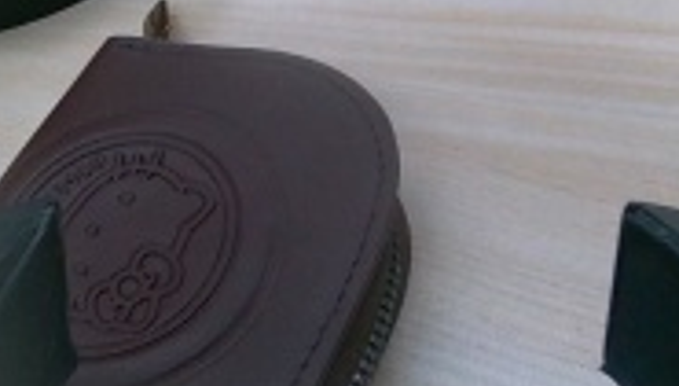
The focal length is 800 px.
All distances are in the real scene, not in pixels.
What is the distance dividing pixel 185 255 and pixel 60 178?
0.035 meters

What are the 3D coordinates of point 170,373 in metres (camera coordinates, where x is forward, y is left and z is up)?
(0.128, 0.028, -0.029)

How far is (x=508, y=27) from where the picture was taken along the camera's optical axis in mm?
191

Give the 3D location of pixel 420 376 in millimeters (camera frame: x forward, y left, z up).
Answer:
(150, -15, -34)

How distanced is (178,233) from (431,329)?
0.169ft

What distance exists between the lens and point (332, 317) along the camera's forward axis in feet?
0.425

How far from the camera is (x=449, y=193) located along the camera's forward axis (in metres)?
0.170

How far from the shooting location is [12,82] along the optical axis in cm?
21.4

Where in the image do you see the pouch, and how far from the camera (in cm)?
(225, 255), 13.9 cm

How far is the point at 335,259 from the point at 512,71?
74 millimetres

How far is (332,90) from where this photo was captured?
0.157 metres

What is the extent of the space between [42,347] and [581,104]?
129 mm

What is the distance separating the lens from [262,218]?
5.60 inches

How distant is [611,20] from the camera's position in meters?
0.187

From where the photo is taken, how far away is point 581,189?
0.543 feet

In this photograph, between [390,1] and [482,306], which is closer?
[482,306]

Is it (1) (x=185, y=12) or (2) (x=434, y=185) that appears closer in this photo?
(2) (x=434, y=185)
